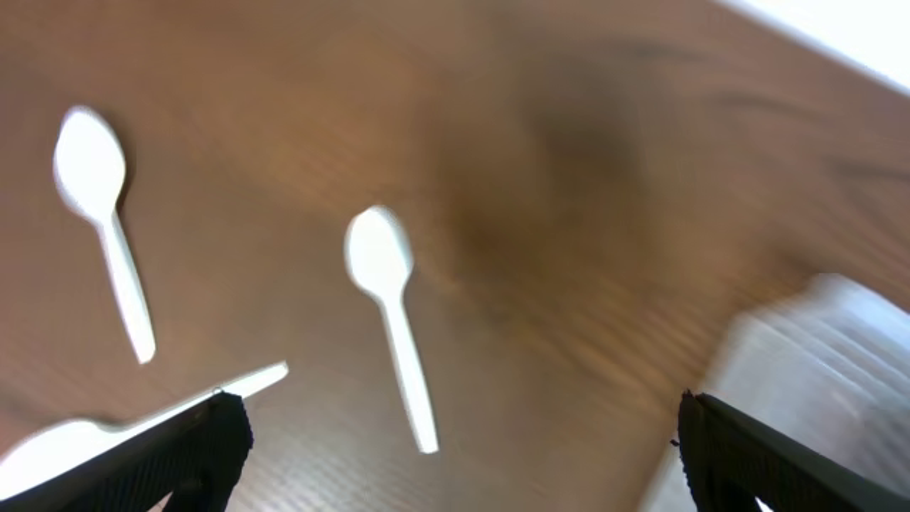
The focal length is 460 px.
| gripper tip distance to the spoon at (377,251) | 9.2 inches |
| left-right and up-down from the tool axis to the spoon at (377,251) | 2.2 inches to the left, 2.5 inches down |
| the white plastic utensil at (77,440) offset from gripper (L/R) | 9.1 inches to the left |
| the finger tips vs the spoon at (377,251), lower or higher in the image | lower |
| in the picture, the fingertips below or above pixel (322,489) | above |
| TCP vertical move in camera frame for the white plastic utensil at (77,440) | down |
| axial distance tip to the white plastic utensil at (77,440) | 5.1 inches |
